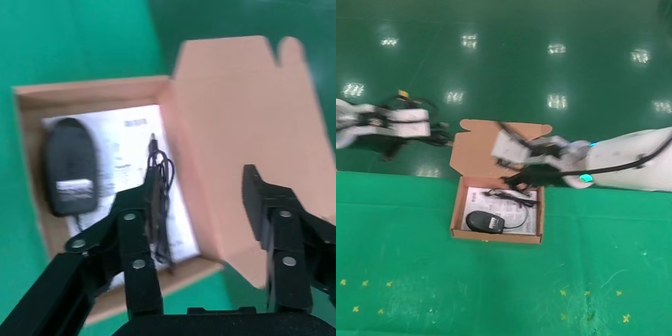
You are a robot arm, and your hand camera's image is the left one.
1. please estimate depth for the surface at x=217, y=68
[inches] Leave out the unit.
16.2
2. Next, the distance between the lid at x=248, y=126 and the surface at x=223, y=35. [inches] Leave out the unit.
7.6
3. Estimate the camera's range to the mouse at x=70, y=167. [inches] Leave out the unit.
12.7
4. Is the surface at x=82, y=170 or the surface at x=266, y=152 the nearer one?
surface at x=82, y=170
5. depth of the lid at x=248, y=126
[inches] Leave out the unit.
16.5
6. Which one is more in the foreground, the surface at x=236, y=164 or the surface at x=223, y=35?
surface at x=236, y=164
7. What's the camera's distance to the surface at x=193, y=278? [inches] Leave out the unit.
13.9
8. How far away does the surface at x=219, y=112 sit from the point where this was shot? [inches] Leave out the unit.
15.9
